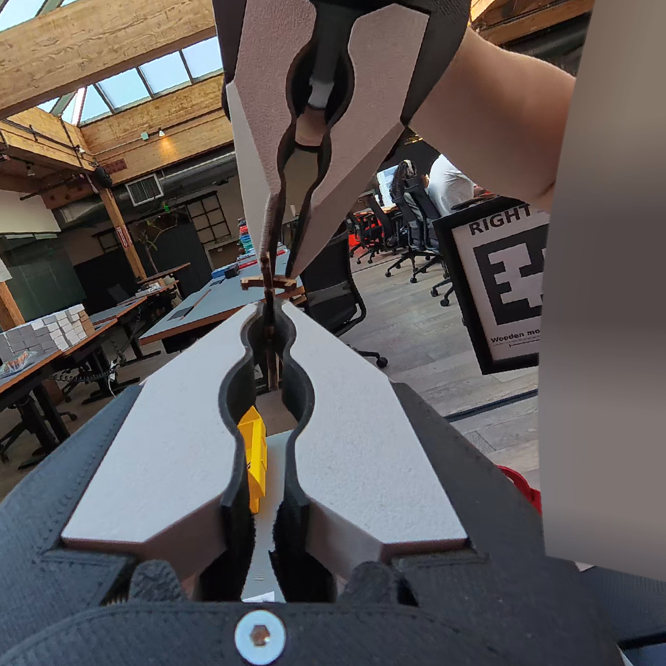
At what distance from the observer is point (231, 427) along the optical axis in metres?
0.083

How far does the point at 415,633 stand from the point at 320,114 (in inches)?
8.26

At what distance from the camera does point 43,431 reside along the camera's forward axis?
2.815 meters

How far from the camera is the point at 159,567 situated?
57 millimetres

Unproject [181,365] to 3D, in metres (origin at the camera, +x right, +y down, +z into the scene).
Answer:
(-0.037, 0.008, 0.098)

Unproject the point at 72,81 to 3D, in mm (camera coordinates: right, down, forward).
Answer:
(-2397, -2288, 3624)

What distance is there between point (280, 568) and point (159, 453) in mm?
465

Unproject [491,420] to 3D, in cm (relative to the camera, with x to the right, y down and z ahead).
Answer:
(68.1, 39.7, 199.5)

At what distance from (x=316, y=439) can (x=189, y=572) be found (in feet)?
0.105

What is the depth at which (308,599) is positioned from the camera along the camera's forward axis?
16.52 inches

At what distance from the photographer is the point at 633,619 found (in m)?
0.478

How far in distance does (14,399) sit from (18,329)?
82.6cm

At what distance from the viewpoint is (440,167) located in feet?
10.676

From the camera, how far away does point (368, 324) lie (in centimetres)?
390.2

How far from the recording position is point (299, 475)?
0.242 ft

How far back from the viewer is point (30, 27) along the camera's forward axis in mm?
3452
